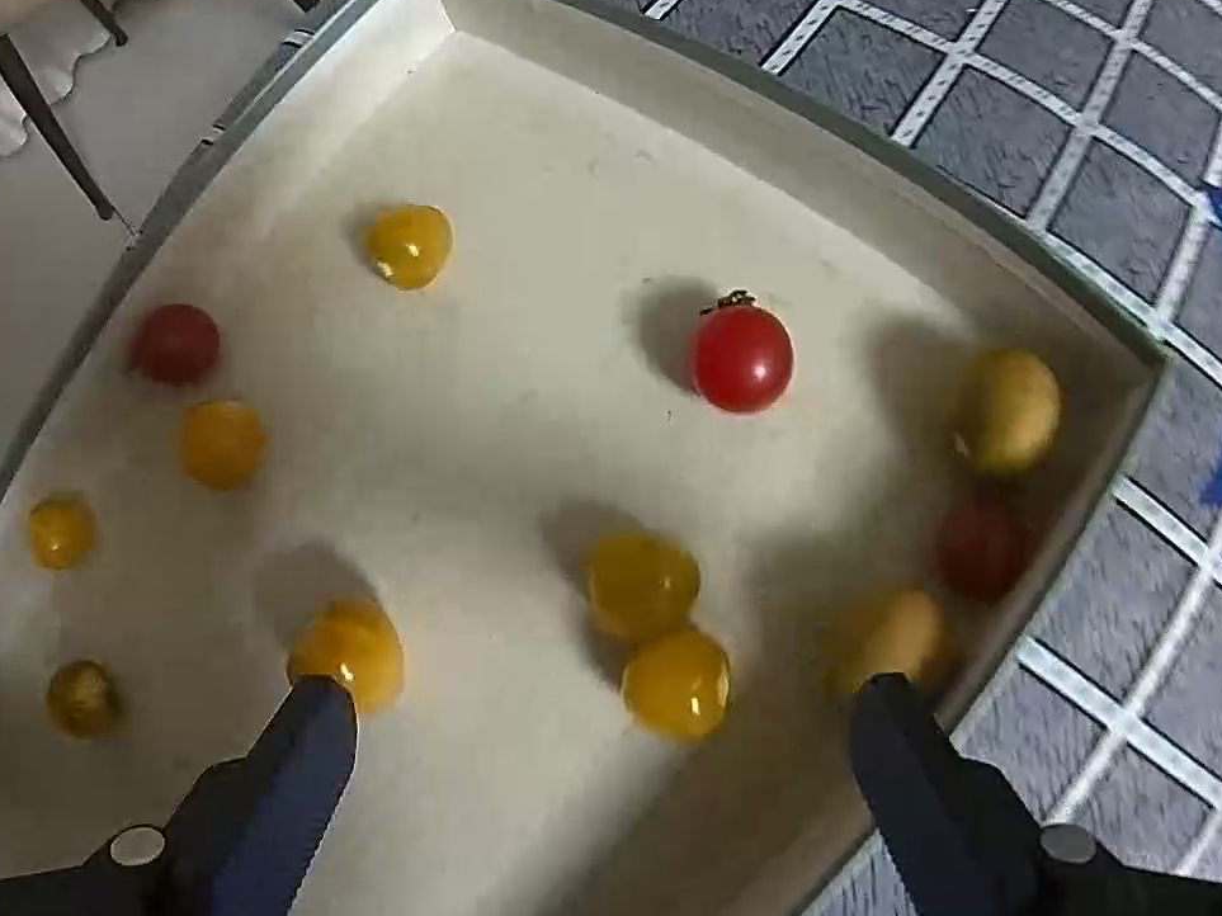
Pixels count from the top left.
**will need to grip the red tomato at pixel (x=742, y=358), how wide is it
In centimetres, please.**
2.1 centimetres

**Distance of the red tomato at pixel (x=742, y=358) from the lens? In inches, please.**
5.8 inches

